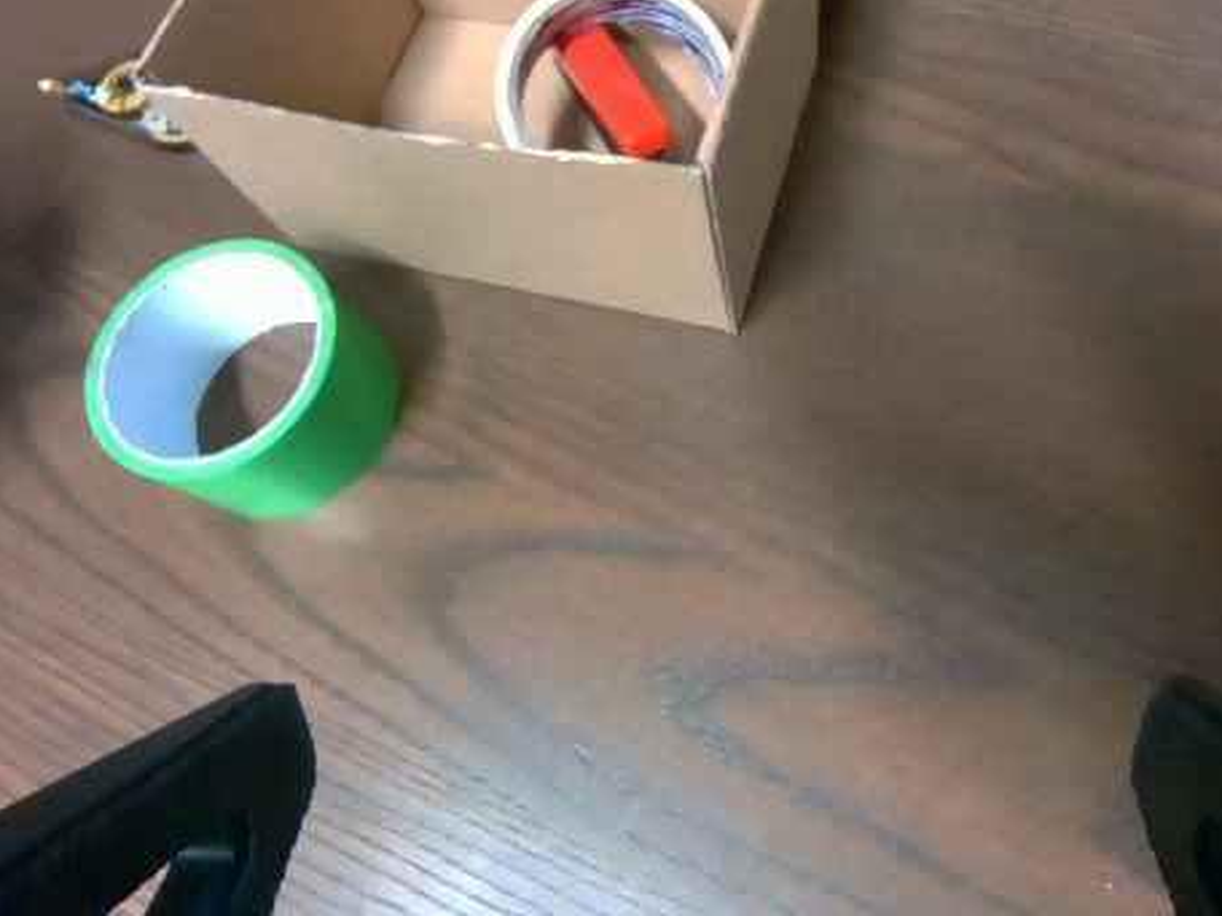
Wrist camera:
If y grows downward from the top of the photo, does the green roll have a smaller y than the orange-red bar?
No
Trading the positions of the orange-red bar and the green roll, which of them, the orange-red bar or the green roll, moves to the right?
The green roll
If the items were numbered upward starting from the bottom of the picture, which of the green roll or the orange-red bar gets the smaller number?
The green roll
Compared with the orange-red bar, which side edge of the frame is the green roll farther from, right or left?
Right
